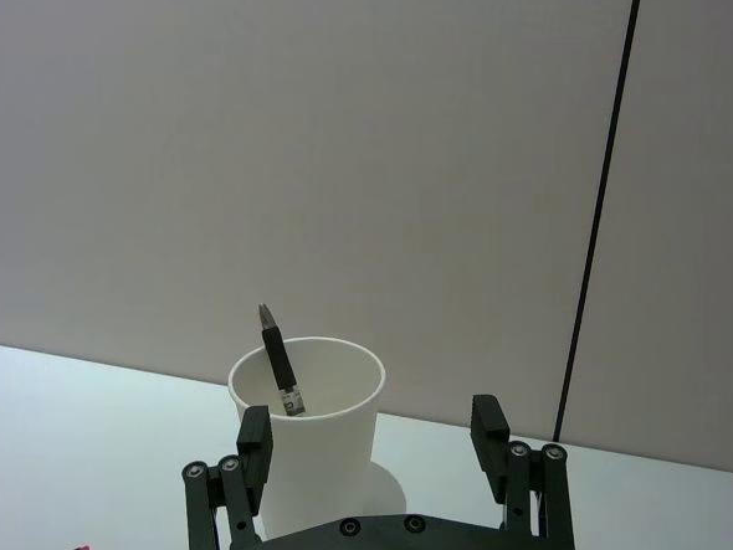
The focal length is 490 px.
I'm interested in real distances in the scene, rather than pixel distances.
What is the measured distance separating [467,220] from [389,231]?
0.060 metres

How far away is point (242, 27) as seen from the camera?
1.164 ft

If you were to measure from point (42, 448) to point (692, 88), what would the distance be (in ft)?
1.739

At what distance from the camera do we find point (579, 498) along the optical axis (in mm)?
346

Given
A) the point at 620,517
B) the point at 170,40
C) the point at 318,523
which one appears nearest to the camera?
the point at 318,523

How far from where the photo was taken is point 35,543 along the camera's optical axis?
313mm

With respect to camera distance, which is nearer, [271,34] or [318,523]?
[318,523]

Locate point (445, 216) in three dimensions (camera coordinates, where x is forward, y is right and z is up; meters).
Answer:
(0.364, 0.058, 0.043)

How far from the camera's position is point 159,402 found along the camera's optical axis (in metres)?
0.440

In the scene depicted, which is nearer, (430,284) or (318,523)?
(318,523)

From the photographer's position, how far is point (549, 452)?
5.57 inches

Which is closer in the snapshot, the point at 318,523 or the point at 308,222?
the point at 318,523

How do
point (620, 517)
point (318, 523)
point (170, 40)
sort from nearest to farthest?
point (318, 523) < point (620, 517) < point (170, 40)

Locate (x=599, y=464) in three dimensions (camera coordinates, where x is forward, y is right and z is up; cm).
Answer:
(37.5, 17.8, -14.6)

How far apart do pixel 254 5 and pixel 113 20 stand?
122mm

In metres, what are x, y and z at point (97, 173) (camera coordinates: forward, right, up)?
(0.432, -0.241, 0.091)

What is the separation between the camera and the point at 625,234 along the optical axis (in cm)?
33.5

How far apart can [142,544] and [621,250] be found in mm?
375

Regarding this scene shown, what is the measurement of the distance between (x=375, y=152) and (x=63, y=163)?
292 mm

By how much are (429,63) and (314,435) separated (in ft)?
0.817

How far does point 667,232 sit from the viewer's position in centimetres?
32.7

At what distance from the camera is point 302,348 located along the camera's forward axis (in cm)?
32.0

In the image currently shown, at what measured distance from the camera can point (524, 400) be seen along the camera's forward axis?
399mm
